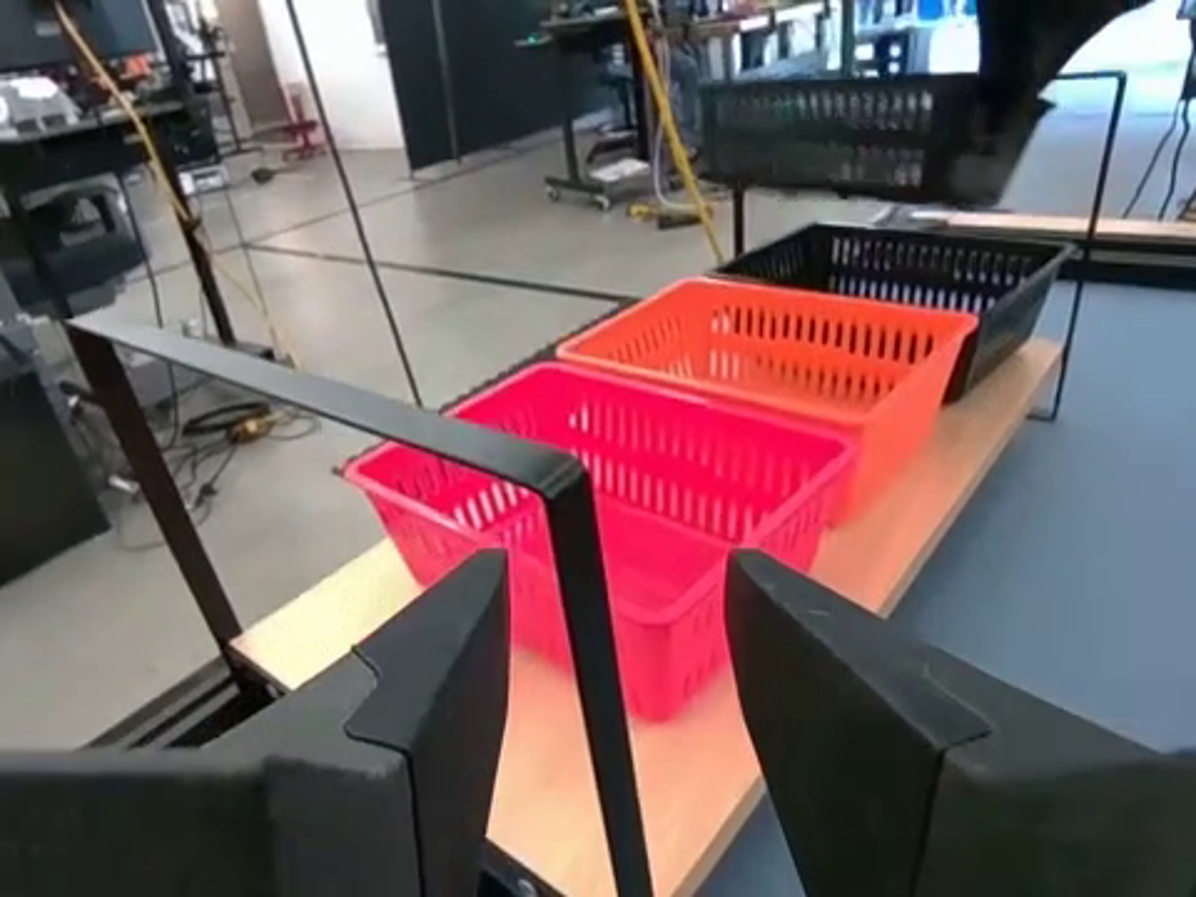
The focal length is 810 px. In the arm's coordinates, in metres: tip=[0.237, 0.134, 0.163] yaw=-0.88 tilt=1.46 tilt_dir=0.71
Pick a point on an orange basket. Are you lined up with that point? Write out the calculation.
Orange basket: at (840, 360)
Where the gripper would land if lowered vertically: below the image
Error right in the image ~ 0.128 m
Error up in the image ~ 0.302 m
Image right, in the arm's axes = (cos(yaw), sin(yaw)) = (cos(-0.88), sin(-0.88)) = (0.637, -0.771)
Image up, in the arm's axes = (-sin(yaw), cos(yaw)) = (0.771, 0.637)
Move = error right * image right + error up * image up = 0.128 * (0.637, -0.771) + 0.302 * (0.771, 0.637) = (0.314, 0.094) m
Goal = tip + move = (0.237, 0.134) + (0.314, 0.094) = (0.551, 0.228) m
Length of the move = sqrt(0.314**2 + 0.094**2) = 0.328 m
Lined up (within 0.02 m)? 0.328 >= 0.02, so no
